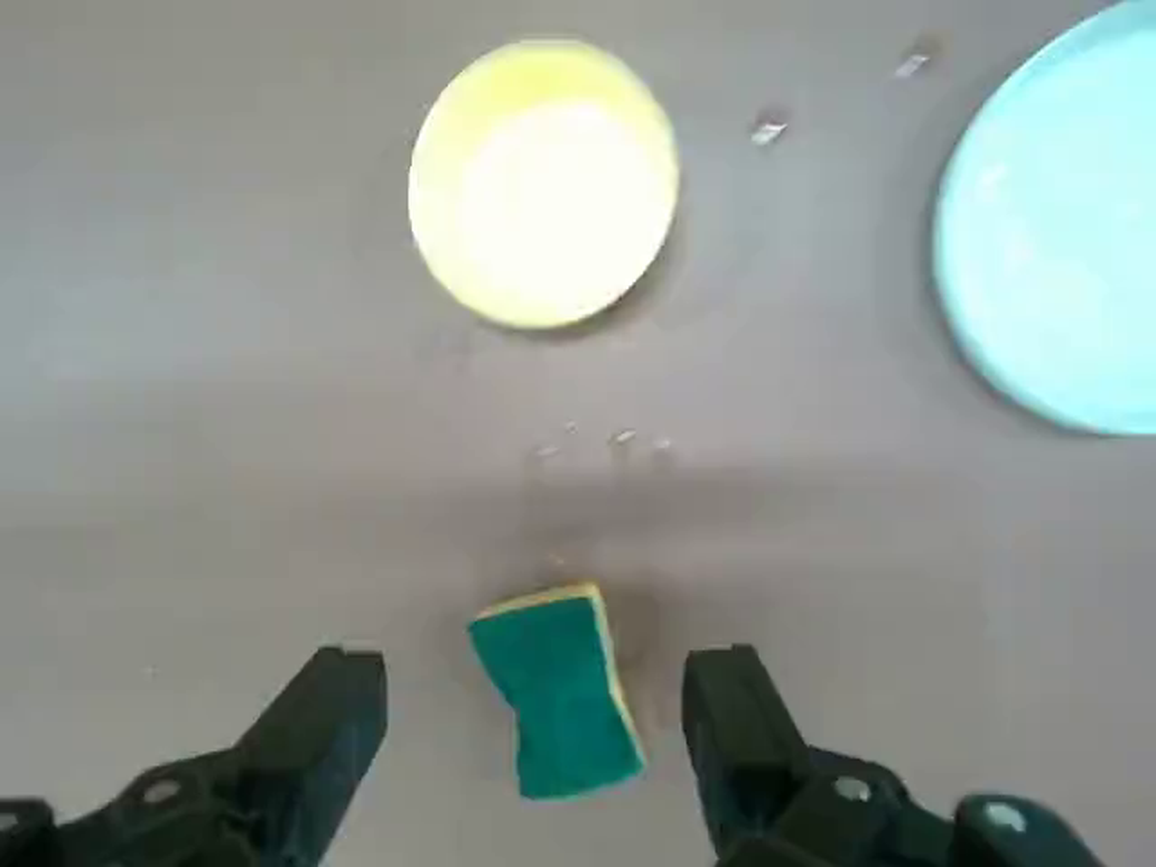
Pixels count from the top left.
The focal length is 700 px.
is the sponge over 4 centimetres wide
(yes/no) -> Yes.
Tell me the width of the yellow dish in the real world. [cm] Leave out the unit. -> 12.4
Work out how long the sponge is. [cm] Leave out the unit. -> 10.8
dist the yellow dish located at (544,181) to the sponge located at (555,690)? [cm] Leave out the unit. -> 25.8
